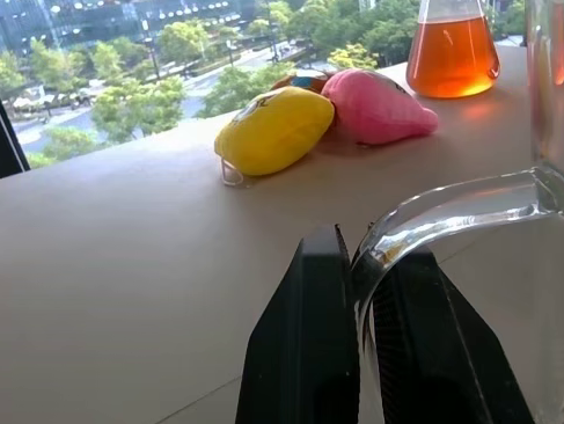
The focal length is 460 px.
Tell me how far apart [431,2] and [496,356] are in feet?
1.484

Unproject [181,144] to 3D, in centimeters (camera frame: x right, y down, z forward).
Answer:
(-10.0, -7.0, 47.1)

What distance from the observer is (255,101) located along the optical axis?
35.9 cm

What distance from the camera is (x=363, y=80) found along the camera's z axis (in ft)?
1.185

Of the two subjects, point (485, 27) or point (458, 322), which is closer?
point (458, 322)

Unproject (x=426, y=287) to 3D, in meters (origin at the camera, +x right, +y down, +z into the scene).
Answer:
(0.023, 0.012, 0.071)

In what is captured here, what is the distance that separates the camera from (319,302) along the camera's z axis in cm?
6.8

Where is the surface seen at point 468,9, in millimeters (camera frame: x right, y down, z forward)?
(179, -194, 424)

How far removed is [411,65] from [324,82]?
5.20 inches

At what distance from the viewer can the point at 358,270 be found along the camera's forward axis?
8.2 cm

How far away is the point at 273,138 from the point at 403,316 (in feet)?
0.963

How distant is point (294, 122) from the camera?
1.150 feet

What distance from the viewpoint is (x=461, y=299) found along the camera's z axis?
71 millimetres

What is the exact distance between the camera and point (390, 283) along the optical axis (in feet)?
0.240

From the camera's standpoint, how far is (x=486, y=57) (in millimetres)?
434

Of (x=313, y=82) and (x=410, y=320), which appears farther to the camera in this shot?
(x=313, y=82)

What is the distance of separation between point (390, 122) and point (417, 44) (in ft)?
0.499

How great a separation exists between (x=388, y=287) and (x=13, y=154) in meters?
0.681

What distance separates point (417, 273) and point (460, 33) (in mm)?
428

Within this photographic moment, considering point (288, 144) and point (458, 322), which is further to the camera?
point (288, 144)

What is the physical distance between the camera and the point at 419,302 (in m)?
0.068
